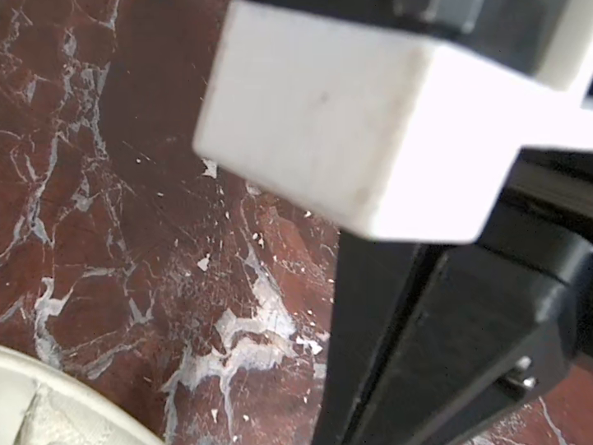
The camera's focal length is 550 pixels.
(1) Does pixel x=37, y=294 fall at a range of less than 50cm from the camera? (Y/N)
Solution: Y.
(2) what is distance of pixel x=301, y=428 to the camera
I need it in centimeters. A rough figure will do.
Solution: ~24cm.
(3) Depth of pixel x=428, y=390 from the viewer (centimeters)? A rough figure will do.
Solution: ~13cm.
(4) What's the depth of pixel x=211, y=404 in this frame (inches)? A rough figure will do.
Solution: ~9in.
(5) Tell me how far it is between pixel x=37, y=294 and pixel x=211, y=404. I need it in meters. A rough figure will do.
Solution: ~0.08m.
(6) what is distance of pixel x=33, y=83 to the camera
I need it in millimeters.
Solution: ~239mm.
